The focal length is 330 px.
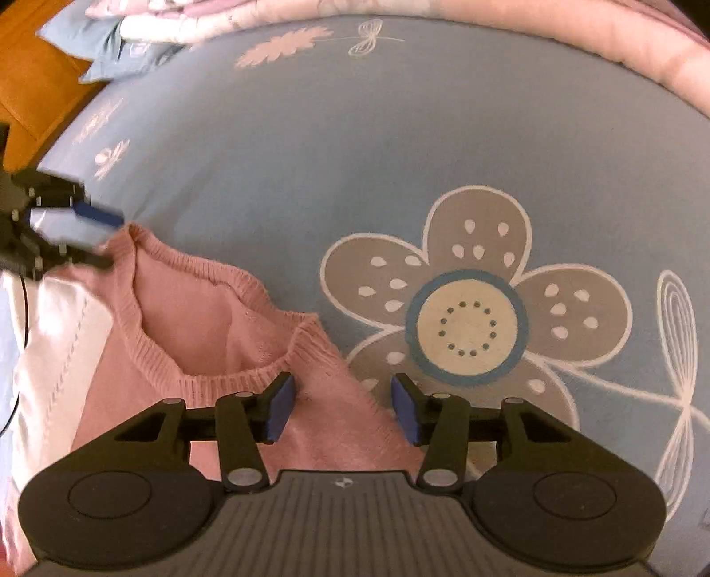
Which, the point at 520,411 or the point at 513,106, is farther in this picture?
the point at 513,106

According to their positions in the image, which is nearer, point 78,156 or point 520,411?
point 520,411

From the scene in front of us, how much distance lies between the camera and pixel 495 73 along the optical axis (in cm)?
23.5

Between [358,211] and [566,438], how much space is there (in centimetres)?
17.5

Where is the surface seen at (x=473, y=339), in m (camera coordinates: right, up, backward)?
(0.065, -0.017, -0.155)

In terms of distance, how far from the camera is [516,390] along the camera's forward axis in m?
0.14

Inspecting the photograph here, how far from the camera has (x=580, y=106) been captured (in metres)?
0.20

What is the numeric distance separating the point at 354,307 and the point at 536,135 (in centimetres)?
19.2

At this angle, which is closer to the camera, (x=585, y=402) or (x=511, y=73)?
(x=585, y=402)

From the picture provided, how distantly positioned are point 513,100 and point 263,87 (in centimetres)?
27.0

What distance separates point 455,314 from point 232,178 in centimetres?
20.7

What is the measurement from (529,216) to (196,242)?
0.23 meters

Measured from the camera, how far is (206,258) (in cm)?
22.1

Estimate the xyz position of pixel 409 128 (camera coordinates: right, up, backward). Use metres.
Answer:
(0.050, 0.136, -0.224)

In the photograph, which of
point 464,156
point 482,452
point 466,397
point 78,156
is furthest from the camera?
point 78,156

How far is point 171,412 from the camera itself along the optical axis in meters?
0.08

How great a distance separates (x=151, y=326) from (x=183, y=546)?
0.20 meters

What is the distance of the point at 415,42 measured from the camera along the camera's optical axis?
290 millimetres

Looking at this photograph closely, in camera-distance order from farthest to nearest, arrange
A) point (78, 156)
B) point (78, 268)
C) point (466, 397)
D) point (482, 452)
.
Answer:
point (78, 156) > point (78, 268) > point (466, 397) > point (482, 452)

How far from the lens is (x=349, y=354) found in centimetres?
16.7

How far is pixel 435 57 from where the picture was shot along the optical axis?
0.27 meters

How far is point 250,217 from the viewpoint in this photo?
22.5cm

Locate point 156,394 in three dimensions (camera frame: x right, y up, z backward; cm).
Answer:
(-11.6, -5.5, -17.7)
